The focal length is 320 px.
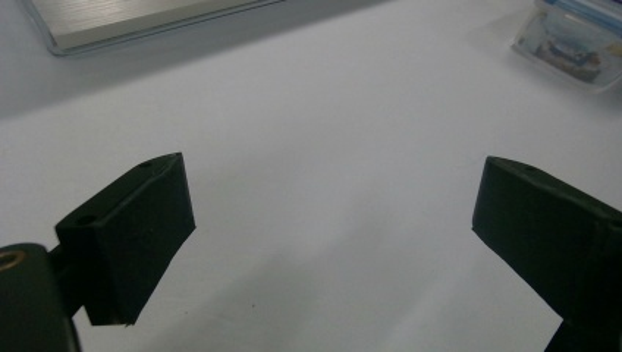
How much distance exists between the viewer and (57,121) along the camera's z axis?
0.577 feet

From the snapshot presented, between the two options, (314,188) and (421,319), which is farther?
(314,188)

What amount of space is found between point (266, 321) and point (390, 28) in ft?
0.871

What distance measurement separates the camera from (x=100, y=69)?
0.205 m

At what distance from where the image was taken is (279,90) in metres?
0.215

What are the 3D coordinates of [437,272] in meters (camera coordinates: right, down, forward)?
(0.060, 0.045, 0.150)

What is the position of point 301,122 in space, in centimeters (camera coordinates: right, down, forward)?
(-0.6, -3.4, 19.9)

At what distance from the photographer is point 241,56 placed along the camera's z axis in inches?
9.16

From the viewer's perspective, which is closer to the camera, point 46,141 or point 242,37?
point 46,141

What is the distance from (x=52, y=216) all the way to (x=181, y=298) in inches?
2.87

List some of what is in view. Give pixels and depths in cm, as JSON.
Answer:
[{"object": "food box", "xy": [572, 40], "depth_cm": 26.6}]

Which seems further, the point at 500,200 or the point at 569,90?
the point at 569,90

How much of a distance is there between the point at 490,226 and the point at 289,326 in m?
0.084

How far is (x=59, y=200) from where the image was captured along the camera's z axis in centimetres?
14.7

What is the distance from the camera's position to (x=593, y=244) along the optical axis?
0.063 m

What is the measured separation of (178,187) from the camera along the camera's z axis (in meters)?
0.090

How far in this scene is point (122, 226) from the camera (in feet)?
0.221

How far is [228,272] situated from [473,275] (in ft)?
0.375
